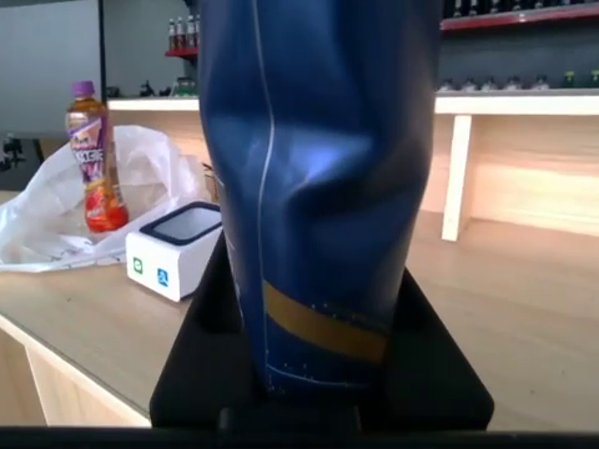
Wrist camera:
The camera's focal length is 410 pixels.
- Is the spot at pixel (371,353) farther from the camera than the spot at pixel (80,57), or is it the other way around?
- The spot at pixel (80,57)
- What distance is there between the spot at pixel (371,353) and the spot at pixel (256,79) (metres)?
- 0.05 m
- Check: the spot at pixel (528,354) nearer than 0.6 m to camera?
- Yes
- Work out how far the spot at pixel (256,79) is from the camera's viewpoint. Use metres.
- 0.05 m
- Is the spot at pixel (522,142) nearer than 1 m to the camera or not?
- Yes
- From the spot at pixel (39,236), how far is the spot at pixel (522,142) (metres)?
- 0.65 m
